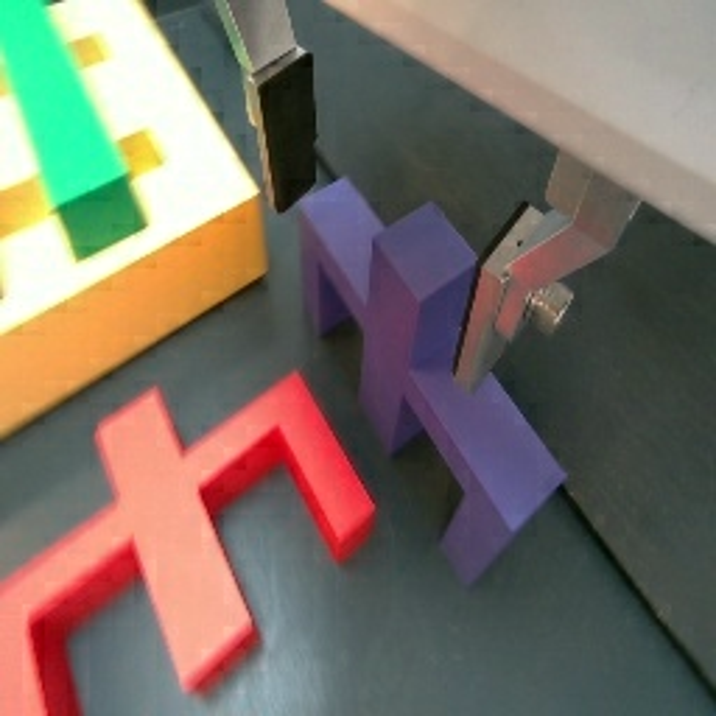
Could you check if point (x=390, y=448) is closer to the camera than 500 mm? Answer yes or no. Yes.
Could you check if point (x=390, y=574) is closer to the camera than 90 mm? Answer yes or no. No.
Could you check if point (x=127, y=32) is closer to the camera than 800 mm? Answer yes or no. Yes.
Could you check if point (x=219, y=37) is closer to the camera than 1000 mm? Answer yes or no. Yes.
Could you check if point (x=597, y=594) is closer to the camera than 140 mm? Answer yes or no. No.
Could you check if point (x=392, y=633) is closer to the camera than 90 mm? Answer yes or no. No.
